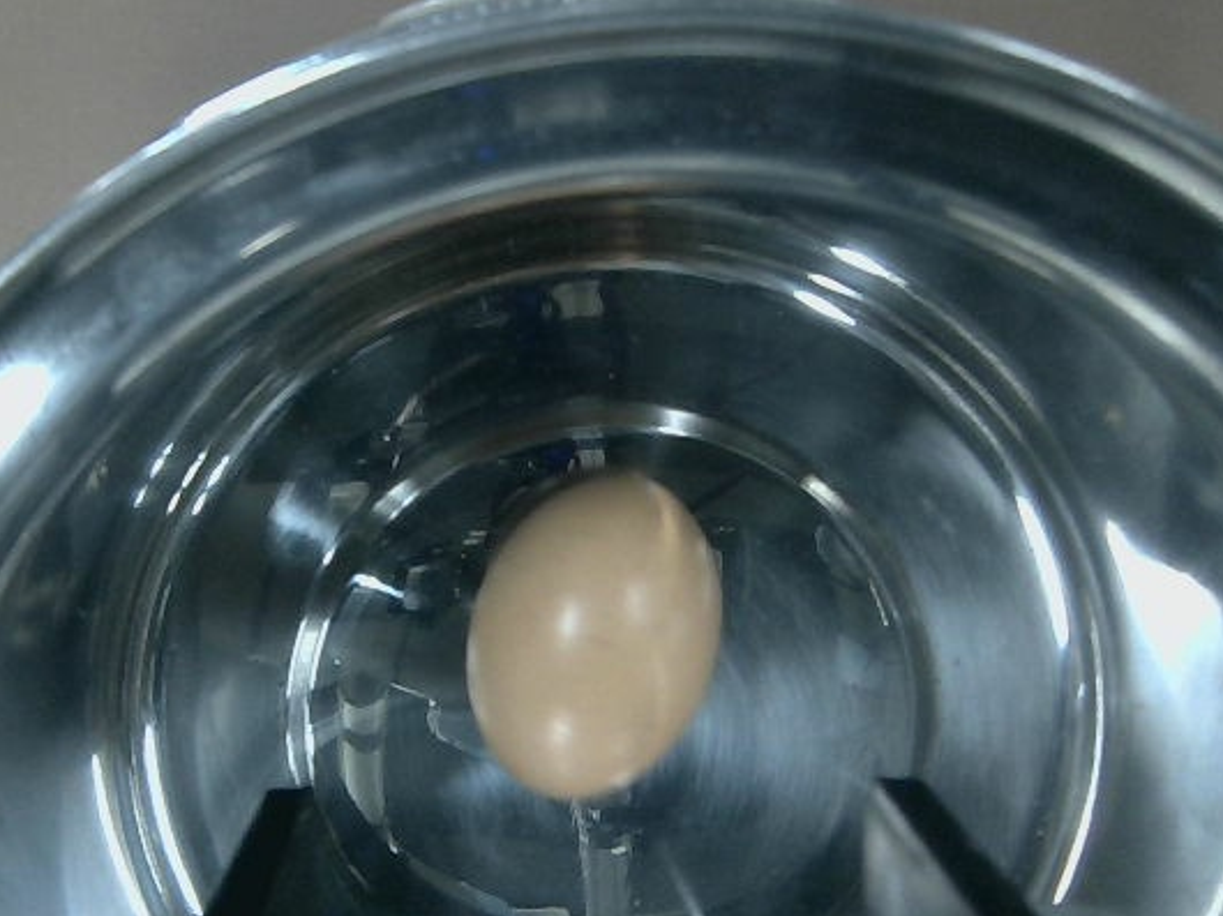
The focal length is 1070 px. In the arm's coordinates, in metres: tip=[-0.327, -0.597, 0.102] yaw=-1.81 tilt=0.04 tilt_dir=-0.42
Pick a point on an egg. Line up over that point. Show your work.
Egg: at (598, 607)
Where the gripper would land: (573, 747)
Offset right in the image: about 0.004 m
Offset up in the image: about 0.025 m
Image right, in the arm's axes = (cos(yaw), sin(yaw)) = (cos(-1.81), sin(-1.81)) = (-0.237, -0.972)
Image up, in the arm's axes = (-sin(yaw), cos(yaw)) = (0.972, -0.237)
Move = offset right * image right + offset up * image up = 0.004 * (-0.237, -0.972) + 0.025 * (0.972, -0.237) = (0.023, -0.010) m
Goal = tip + move = (-0.327, -0.597) + (0.023, -0.010) = (-0.304, -0.607) m
Distance to move = sqrt(0.023^2 + (-0.010)^2) = 0.025 m
Lined up already (within 0.02 m)? 0.025 >= 0.02, so no
